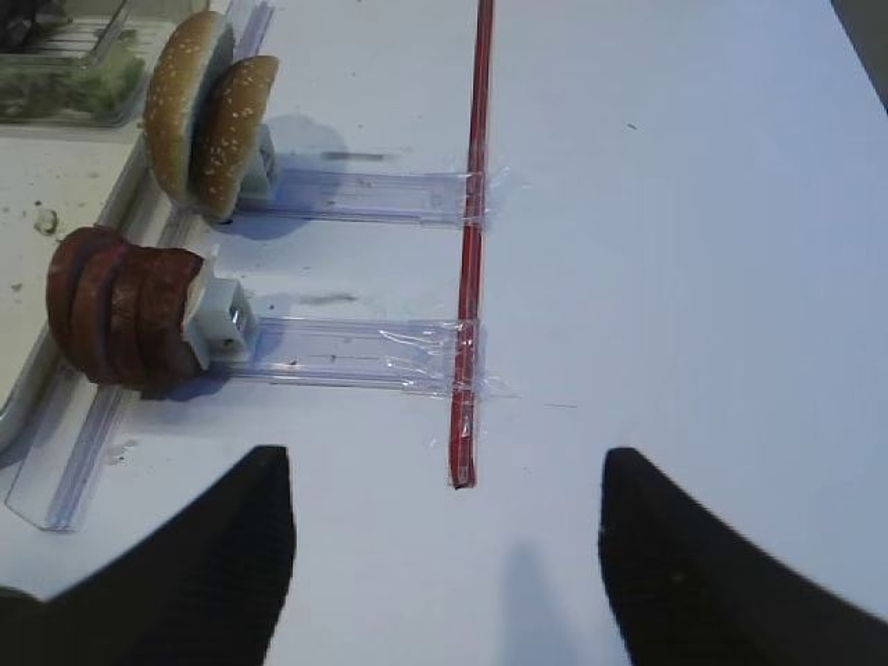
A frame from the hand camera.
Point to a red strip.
(471, 249)

